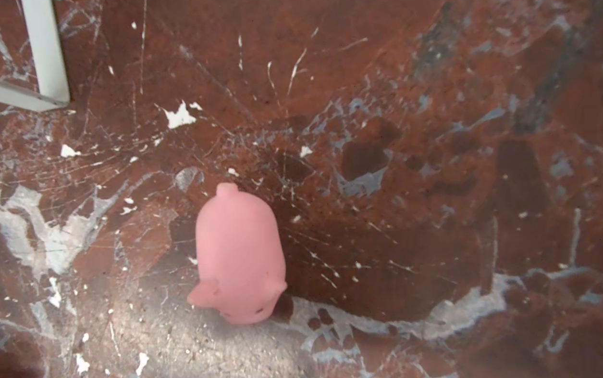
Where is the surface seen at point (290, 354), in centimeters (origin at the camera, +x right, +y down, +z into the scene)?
(-0.5, 6.5, 13.1)

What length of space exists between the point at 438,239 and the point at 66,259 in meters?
0.154

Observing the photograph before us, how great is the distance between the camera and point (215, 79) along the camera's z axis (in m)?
0.128

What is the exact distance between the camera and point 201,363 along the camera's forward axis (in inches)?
5.13

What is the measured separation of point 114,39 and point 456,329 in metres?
0.173

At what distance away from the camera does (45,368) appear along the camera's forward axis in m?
0.129

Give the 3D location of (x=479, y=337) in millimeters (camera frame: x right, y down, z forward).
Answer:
(69, 55, 133)

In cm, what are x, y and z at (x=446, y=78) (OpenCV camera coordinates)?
(5.2, -3.7, 13.0)

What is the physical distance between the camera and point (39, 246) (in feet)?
0.419

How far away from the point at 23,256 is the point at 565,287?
0.221 metres

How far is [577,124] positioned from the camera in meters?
0.131

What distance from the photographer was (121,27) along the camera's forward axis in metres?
0.127

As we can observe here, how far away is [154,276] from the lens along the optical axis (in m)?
0.129

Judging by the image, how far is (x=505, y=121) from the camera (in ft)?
0.429

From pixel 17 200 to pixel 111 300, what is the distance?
0.187 ft

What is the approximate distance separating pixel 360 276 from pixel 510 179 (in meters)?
0.065

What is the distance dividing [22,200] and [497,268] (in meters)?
0.196

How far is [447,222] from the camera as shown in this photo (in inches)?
5.17
